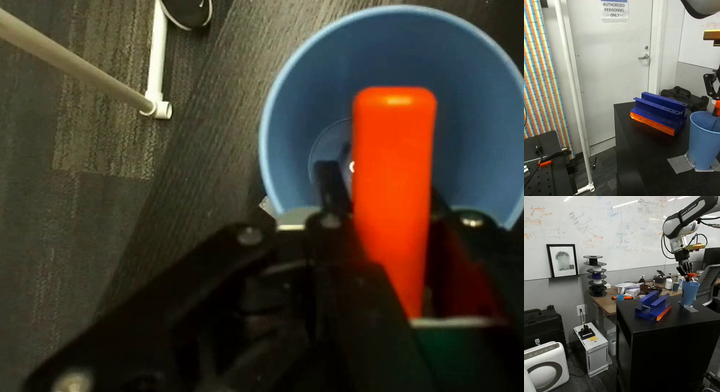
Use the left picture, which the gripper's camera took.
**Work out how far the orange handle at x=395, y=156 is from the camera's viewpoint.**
It's about 13.3 cm away.

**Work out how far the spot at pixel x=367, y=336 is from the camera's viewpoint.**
It's about 8.1 cm away.

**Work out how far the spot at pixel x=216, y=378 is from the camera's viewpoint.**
It's about 10.9 cm away.

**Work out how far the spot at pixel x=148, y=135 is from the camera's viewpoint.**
It's about 136.6 cm away.

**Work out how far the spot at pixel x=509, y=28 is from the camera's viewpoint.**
It's about 33.5 cm away.

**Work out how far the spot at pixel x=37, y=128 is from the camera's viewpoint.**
It's about 140.3 cm away.

